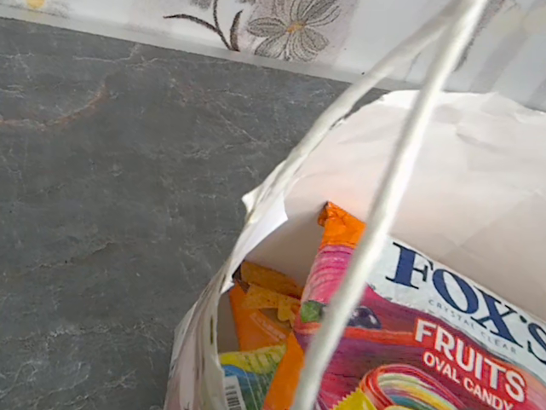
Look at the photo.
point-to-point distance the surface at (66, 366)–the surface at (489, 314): 25 cm
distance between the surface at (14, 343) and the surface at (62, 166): 14 cm
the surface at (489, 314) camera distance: 28 cm
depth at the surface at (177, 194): 48 cm
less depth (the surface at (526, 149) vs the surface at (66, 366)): the surface at (526, 149)
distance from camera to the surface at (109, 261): 42 cm
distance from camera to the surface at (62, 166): 44 cm
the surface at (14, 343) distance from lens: 36 cm
